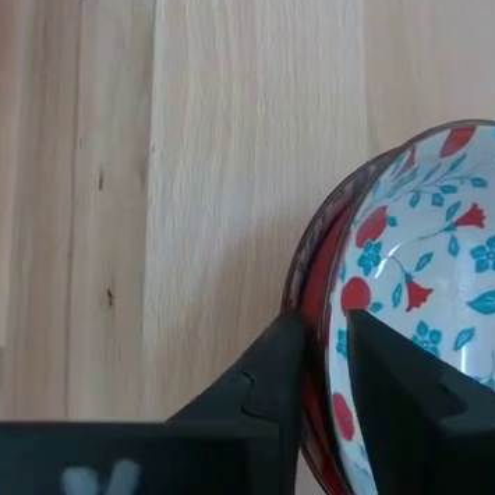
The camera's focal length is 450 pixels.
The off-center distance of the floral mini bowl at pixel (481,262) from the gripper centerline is 6.5 cm right.
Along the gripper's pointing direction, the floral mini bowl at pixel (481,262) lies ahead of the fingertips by 6.0 cm.
